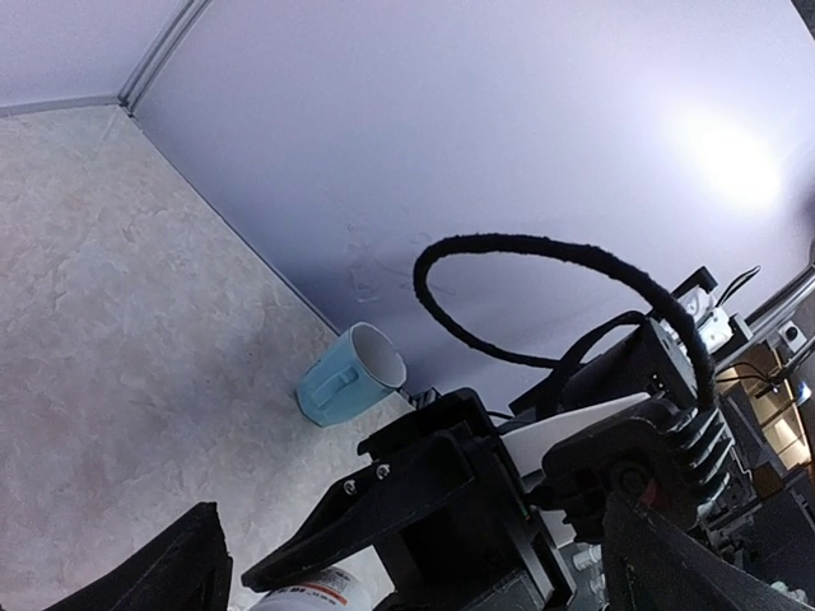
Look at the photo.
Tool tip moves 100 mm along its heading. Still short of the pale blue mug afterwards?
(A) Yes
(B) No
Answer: A
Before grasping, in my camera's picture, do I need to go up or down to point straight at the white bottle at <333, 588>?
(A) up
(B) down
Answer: B
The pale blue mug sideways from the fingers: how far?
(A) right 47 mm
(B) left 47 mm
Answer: B
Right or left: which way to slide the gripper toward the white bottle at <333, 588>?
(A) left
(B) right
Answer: A
